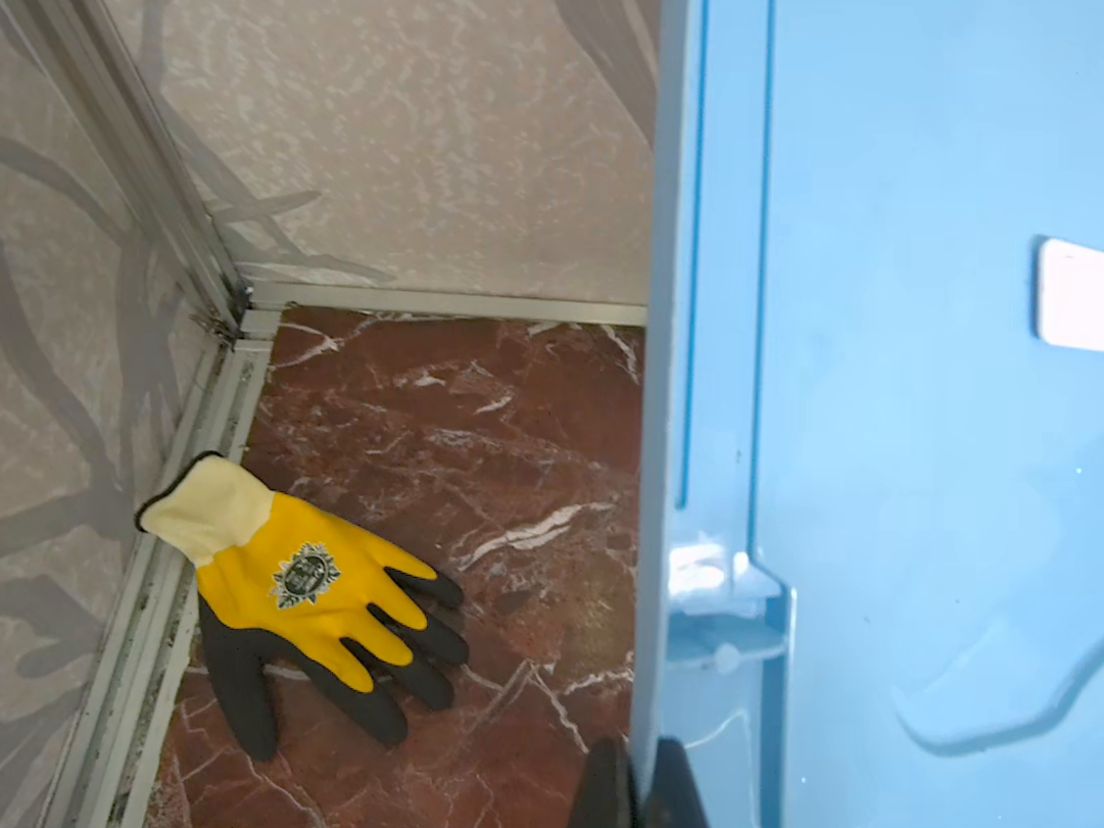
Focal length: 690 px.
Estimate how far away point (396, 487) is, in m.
0.529
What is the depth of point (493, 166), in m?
0.536
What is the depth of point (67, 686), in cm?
46.0
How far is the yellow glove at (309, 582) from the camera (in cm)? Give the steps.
Actual size ≈ 18.3 cm
Edges: (266, 485), (381, 740)
Size in pixels = √((381 - 266)² + (740 - 485)²) = 280 px
Distance = focal length × actual size / size in pixels = 690 × 18.3 / 280 = 45.1 cm
